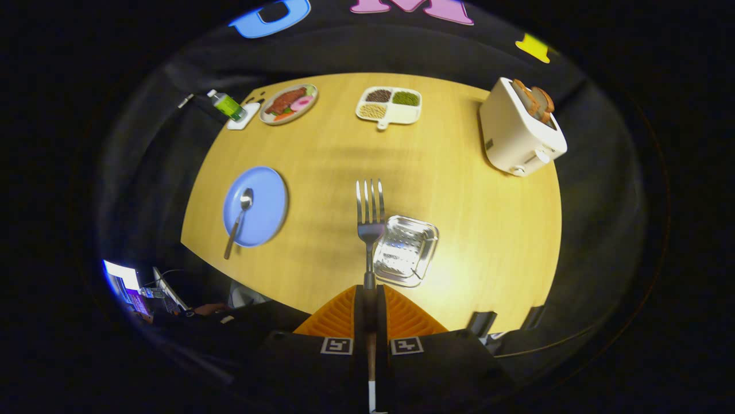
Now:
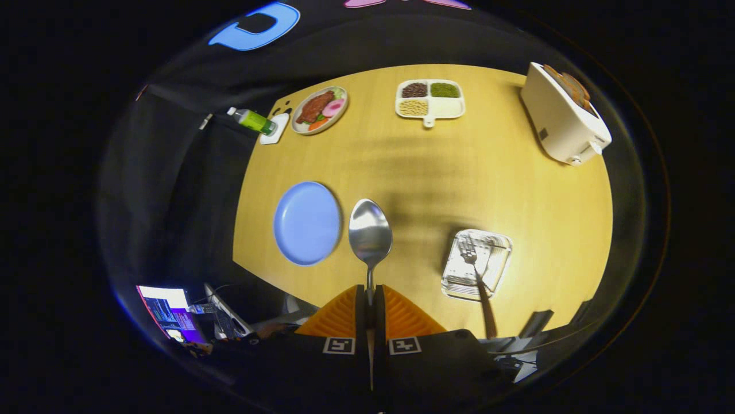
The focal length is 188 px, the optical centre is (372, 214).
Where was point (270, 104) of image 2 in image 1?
[246, 92]
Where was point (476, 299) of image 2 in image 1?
[406, 285]
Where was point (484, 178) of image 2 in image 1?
[423, 178]
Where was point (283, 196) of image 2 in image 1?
[238, 180]
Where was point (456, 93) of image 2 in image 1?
[415, 102]
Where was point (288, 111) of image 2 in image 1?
[260, 101]
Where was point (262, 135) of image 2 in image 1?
[230, 121]
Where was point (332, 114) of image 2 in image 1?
[298, 109]
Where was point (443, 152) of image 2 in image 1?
[390, 152]
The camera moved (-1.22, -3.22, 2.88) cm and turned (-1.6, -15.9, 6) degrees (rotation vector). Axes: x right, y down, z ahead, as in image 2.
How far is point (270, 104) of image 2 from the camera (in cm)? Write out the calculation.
In image 1: (246, 92)
Lens distortion: too large to triangulate
Estimated depth ≈ 68.3 cm
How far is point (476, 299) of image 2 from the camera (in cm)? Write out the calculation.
In image 1: (406, 285)
Lens distortion: too large to triangulate
Estimated depth ≈ 24.6 cm
